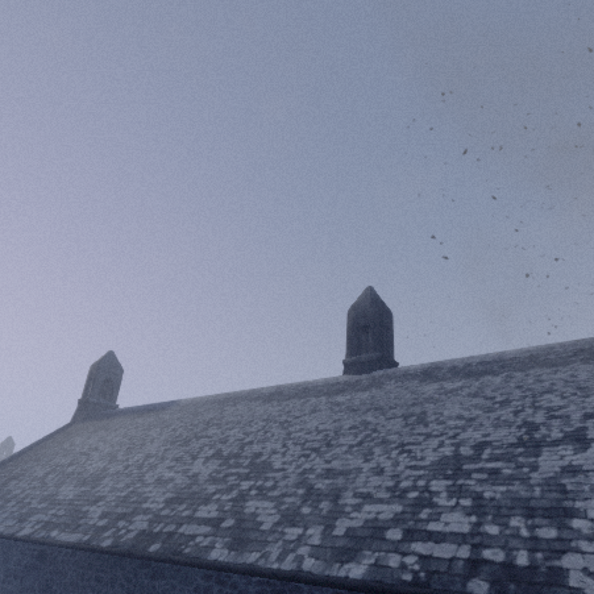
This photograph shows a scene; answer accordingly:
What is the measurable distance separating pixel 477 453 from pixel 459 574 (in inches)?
129

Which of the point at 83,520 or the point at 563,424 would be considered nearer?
the point at 563,424

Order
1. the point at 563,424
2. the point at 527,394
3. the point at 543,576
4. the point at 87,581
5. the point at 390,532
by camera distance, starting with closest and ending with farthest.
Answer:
1. the point at 543,576
2. the point at 390,532
3. the point at 563,424
4. the point at 527,394
5. the point at 87,581

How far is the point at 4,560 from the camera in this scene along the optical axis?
1433cm

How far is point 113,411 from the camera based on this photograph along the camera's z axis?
25640 millimetres

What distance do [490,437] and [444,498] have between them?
88.7 inches

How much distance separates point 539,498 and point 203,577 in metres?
7.29

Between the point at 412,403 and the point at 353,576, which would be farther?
the point at 412,403

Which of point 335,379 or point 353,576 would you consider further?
point 335,379

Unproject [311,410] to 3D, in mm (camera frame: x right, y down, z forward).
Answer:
(592, 4305, 15252)

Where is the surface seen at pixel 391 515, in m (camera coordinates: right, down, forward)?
(1.95, 4.52, 8.08)

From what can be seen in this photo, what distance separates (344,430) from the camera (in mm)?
12743

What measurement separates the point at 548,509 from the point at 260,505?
6.64 meters

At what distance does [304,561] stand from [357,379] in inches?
348

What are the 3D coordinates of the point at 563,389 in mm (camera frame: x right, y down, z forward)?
(6944, 2464, 10166)

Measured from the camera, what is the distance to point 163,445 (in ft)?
55.8

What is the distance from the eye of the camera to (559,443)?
819 centimetres

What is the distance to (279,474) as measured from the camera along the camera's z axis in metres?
11.5

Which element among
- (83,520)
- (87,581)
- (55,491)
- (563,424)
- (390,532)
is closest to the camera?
(390,532)

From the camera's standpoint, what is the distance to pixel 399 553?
7074mm

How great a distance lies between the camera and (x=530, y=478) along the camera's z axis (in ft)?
24.7

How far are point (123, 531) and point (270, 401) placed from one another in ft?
24.5

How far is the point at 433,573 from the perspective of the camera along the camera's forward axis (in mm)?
6386
